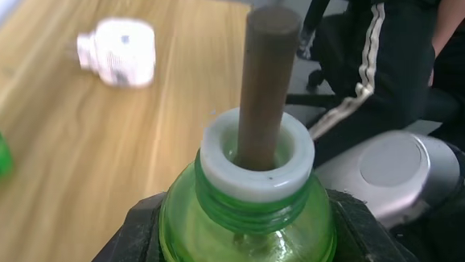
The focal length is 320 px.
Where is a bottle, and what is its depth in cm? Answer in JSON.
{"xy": [248, 235], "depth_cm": 6.5}
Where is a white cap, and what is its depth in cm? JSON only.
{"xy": [275, 185], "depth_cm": 5.7}
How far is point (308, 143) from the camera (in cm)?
6.2
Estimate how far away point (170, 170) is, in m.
0.255
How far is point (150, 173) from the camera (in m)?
0.251
